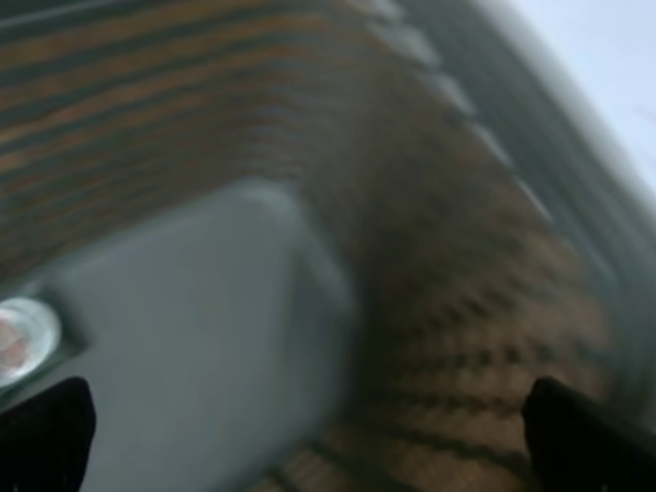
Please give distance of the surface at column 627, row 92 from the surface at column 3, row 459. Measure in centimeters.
48.9 centimeters
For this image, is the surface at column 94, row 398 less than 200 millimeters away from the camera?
no
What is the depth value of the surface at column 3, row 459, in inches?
2.6 inches
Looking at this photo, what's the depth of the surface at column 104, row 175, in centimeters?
31.8 centimeters
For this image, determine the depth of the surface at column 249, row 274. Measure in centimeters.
41.2 centimeters
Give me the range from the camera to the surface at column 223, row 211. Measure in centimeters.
42.5 centimeters
